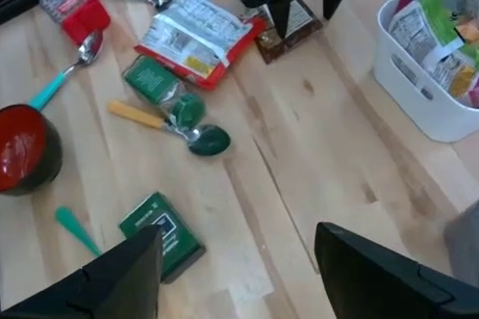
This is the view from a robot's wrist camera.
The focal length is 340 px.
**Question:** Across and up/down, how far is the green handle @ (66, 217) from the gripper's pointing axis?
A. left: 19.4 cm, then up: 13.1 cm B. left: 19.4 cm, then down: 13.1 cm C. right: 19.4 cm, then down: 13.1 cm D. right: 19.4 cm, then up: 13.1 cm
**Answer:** B

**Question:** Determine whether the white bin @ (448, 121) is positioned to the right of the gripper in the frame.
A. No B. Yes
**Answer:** B

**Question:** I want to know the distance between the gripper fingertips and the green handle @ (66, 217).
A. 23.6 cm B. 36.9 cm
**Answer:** B

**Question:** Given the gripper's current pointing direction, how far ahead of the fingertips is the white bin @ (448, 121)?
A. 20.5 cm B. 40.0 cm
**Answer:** A

